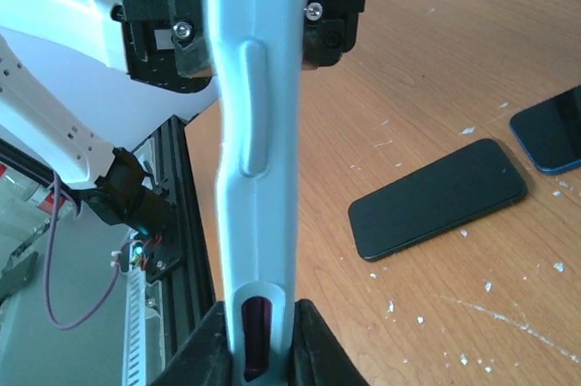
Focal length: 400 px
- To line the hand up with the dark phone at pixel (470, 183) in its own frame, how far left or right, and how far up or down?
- Right 17.6 centimetres, then down 8.3 centimetres
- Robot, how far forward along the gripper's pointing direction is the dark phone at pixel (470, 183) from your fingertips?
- Around 22.6 centimetres
